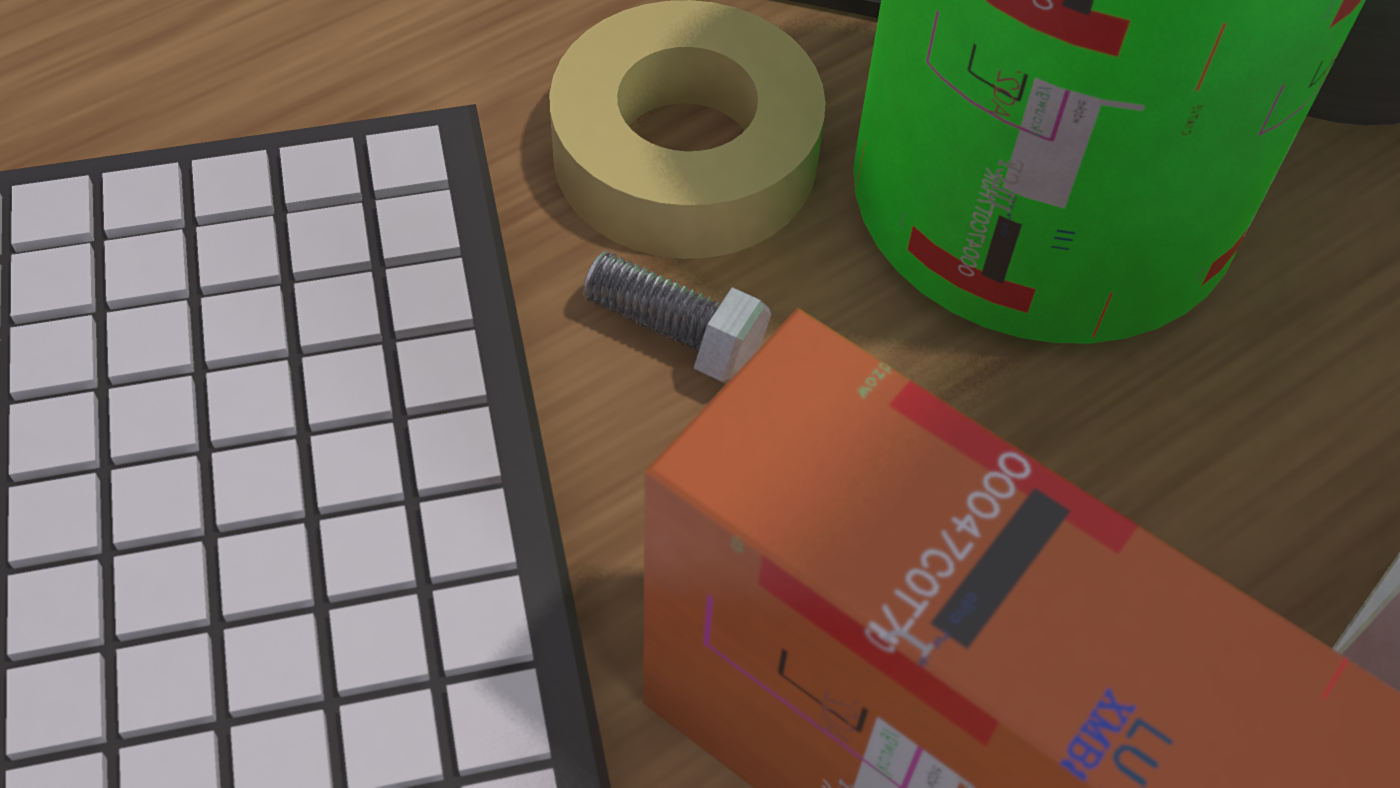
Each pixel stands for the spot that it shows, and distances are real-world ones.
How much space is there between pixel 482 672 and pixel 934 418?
105 mm

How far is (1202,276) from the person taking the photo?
0.336m

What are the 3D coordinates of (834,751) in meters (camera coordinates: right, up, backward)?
(0.021, -0.057, -0.254)

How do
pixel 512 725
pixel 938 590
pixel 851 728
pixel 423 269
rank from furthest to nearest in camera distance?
pixel 423 269 > pixel 512 725 > pixel 851 728 > pixel 938 590

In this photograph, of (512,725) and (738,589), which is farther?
(512,725)

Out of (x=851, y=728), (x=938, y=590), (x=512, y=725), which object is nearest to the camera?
(x=938, y=590)

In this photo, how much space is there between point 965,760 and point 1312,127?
0.754ft

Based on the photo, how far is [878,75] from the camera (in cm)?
33.0

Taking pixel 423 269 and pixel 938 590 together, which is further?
pixel 423 269

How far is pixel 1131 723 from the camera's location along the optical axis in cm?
20.8

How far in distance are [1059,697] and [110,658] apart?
0.570ft

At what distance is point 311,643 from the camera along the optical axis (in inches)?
11.36

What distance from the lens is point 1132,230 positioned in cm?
31.1

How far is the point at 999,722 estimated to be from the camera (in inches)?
8.22

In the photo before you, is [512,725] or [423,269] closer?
[512,725]

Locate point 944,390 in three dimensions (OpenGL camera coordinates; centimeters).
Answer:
(5.3, 0.1, -34.3)

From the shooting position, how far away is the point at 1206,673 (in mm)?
212

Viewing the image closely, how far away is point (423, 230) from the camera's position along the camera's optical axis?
0.340 metres

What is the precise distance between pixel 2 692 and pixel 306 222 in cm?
11.4

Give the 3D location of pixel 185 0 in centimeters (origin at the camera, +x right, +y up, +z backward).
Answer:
(-12.9, 9.9, -39.9)

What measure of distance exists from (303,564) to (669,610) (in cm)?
7.9

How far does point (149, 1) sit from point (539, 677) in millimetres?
215

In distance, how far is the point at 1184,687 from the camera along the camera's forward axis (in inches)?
8.31
